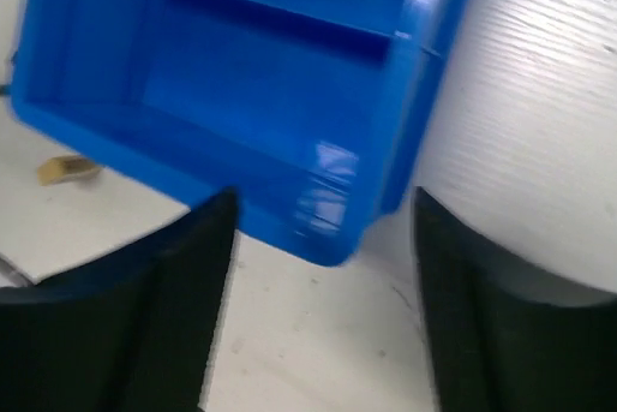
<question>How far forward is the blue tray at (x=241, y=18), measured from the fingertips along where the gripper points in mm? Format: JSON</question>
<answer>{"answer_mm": 151}</answer>
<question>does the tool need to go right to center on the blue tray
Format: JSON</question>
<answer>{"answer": false}</answer>
